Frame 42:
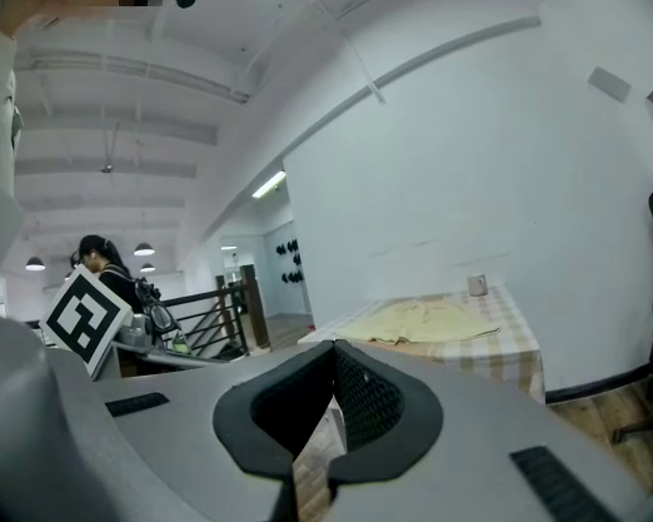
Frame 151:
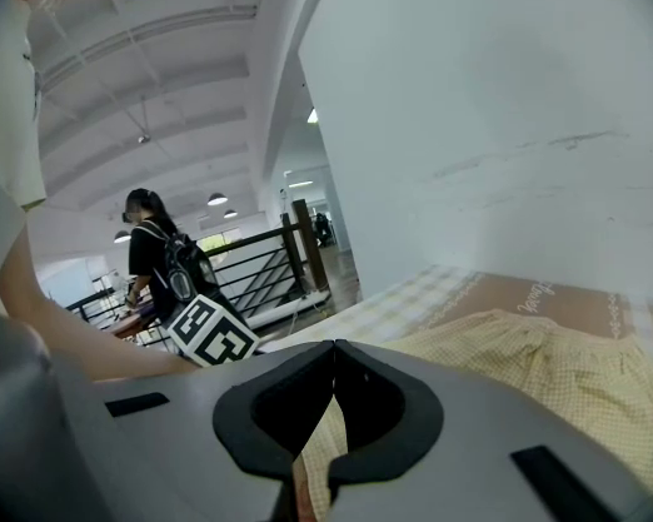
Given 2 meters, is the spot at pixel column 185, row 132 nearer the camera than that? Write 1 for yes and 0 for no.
0
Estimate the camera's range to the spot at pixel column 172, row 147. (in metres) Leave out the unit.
3.134
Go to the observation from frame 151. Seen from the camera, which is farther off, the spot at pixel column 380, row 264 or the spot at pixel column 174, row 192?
spot at pixel column 174, row 192
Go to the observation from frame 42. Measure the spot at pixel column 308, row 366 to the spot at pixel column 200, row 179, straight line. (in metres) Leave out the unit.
4.672
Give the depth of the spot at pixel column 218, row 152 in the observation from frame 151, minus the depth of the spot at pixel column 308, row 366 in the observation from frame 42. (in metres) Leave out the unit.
3.968
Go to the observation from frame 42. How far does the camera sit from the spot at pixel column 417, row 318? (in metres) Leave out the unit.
0.663
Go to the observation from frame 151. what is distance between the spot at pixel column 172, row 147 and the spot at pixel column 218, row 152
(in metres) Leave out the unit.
1.174
